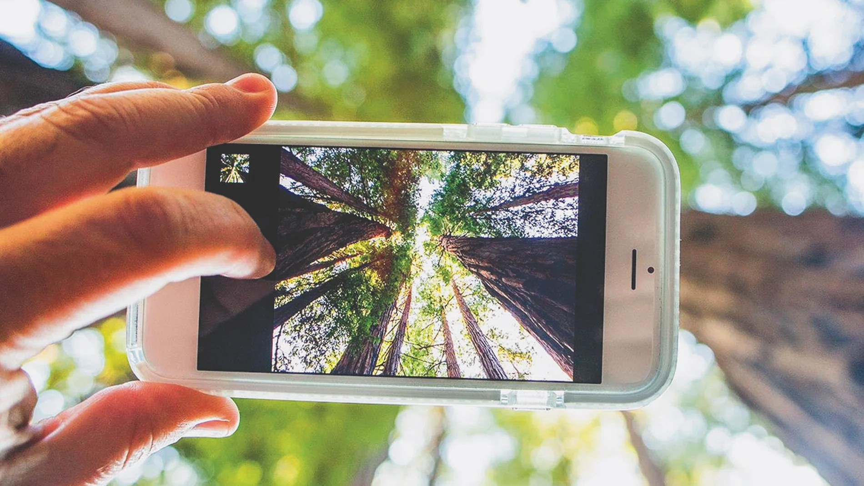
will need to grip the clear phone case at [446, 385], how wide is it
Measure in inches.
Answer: Just about 2.5 inches.
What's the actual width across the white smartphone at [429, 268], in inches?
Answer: I'd estimate 2.5 inches.
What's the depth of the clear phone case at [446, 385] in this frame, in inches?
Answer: It's roughly 5.0 inches from the lens.
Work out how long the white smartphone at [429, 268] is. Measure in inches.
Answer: It comes to about 5.0 inches.
